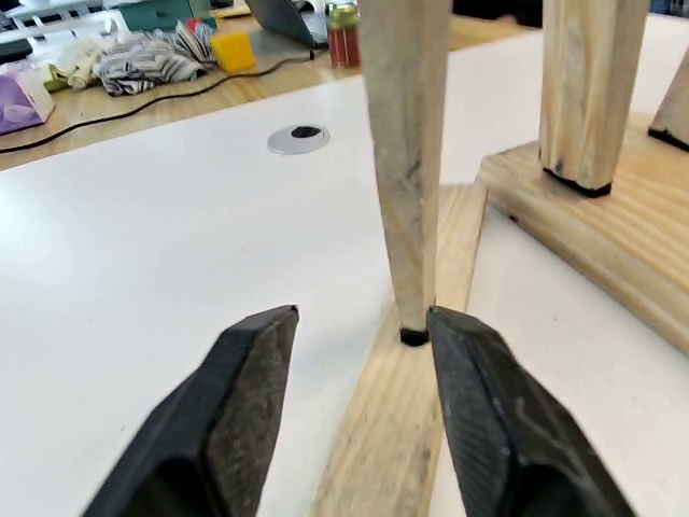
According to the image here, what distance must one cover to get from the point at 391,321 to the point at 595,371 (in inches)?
3.59

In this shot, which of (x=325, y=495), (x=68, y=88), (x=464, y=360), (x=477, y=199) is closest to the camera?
(x=464, y=360)

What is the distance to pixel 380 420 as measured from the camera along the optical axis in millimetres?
119

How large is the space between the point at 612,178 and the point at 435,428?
0.527 feet

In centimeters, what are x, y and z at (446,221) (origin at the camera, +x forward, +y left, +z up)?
(19.3, -5.4, 3.7)

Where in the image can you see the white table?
(162, 236)

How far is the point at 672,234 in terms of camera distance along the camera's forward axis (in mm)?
155

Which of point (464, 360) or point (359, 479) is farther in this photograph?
point (359, 479)

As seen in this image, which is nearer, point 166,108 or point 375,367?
point 375,367

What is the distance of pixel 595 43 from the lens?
0.13m

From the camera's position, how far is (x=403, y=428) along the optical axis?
0.381 ft

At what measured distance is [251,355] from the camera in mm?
68

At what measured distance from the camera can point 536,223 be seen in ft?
0.64

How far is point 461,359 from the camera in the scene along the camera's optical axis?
0.233 ft

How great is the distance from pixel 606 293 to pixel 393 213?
146mm

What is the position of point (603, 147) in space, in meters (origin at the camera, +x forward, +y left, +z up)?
(0.158, -0.121, 0.066)

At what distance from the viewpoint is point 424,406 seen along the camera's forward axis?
0.12 metres

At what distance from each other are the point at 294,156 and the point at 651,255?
10.55 inches
